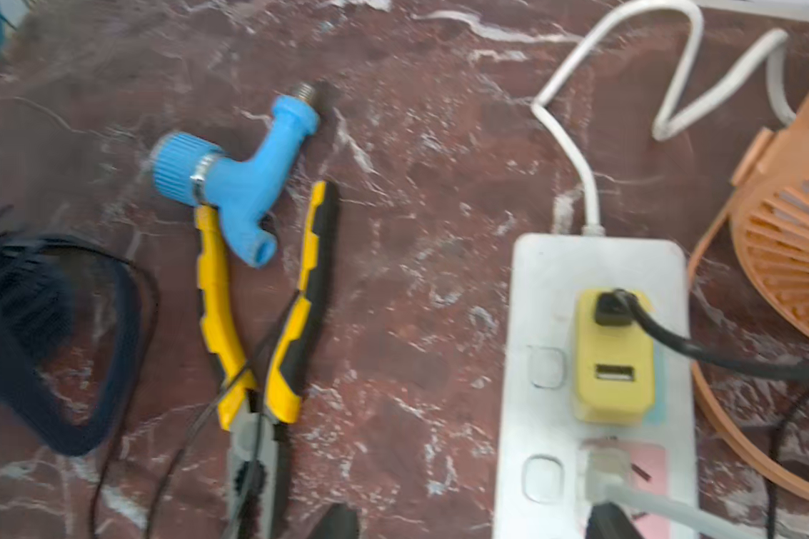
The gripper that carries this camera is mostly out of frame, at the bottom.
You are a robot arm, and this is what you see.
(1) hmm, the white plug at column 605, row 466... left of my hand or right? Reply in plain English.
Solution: Right!
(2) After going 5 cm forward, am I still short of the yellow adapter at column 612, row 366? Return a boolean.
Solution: true
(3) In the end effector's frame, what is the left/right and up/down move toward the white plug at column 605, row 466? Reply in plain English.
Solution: Go 5 cm to the right and 6 cm down.
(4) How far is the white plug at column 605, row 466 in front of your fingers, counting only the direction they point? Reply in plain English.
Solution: Approx. 7 cm.
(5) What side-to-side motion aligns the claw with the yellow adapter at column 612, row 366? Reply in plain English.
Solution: Looks like 5 cm to the right.
